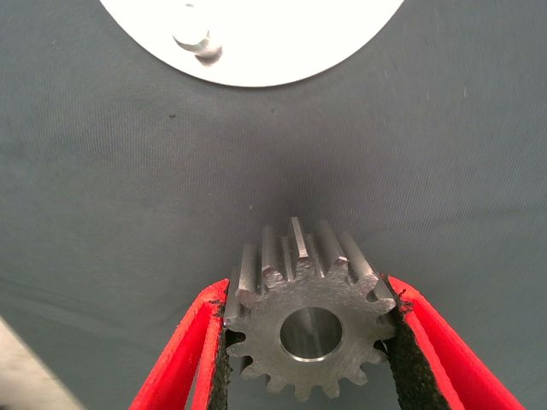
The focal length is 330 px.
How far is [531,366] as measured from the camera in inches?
6.93

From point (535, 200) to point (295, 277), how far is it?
13.7 cm

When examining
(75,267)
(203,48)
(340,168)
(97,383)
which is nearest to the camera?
(203,48)

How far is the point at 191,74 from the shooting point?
0.445 feet

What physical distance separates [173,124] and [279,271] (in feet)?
0.334

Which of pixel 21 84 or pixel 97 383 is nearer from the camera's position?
pixel 21 84

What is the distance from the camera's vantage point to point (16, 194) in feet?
0.536

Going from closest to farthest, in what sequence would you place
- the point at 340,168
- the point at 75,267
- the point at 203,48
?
the point at 203,48, the point at 340,168, the point at 75,267

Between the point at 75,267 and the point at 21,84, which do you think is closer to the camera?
the point at 21,84

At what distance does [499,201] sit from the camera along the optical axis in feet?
0.488

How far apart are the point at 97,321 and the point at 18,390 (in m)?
0.082

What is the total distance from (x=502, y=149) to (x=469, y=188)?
2.1 cm

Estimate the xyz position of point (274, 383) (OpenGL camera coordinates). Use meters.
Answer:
(0.000, -0.044, -0.083)

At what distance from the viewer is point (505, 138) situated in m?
0.140

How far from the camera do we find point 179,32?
12.5 cm

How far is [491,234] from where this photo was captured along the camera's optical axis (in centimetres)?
15.4

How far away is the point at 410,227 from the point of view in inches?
6.12

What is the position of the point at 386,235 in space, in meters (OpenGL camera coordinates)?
(0.053, -0.011, -0.158)

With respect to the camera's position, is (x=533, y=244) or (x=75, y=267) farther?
(x=75, y=267)

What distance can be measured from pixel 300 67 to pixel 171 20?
54 millimetres

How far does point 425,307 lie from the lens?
7.5cm

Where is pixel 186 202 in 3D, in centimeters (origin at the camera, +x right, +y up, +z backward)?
(-4.3, 0.4, -16.0)

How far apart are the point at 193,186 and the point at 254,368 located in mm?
97
